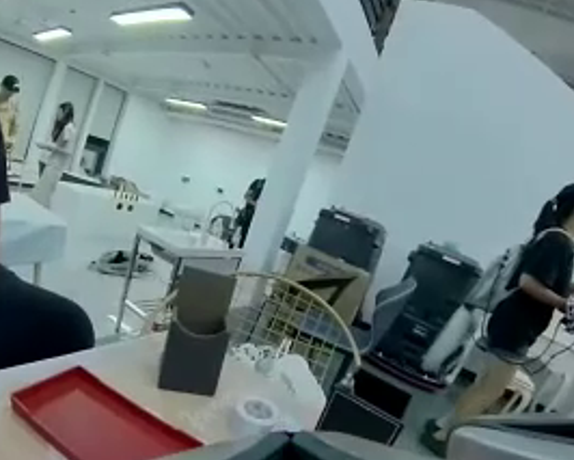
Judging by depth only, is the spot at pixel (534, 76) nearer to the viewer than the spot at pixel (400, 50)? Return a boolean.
True
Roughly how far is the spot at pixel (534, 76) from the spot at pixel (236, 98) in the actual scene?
368 cm.
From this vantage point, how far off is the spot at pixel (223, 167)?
500 cm.
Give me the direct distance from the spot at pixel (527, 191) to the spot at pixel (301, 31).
247 cm.
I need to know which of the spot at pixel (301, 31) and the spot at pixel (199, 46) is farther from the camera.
The spot at pixel (199, 46).
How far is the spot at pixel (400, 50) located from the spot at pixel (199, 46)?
214 cm.
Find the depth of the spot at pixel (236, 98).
463 cm.
